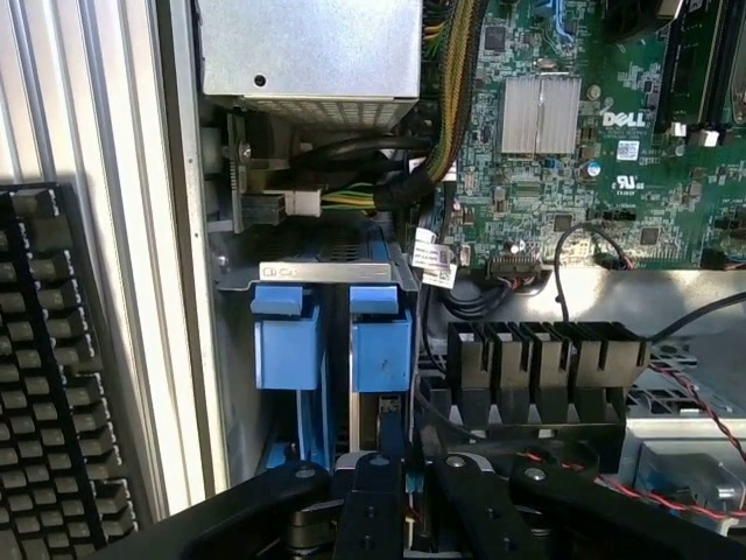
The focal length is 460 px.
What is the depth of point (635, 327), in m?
0.325
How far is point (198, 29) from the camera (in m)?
0.129
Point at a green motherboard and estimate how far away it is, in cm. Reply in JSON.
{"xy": [584, 127], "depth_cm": 27.8}
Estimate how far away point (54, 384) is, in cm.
30.7
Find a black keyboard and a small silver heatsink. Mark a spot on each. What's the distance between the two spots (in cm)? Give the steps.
Black keyboard: pixel (54, 384), depth ≈ 30.7 cm
Small silver heatsink: pixel (539, 113), depth ≈ 26.7 cm
Offset in the image plane ≈ 35.5 cm
Depth offset = 30.7 - 26.7 = 4.0 cm
Distance = √(offset in the image plane² + depth offset²) = √(35.5² + 4.0²) = 35.7 cm
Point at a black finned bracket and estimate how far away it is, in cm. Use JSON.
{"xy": [541, 368], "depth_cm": 23.6}
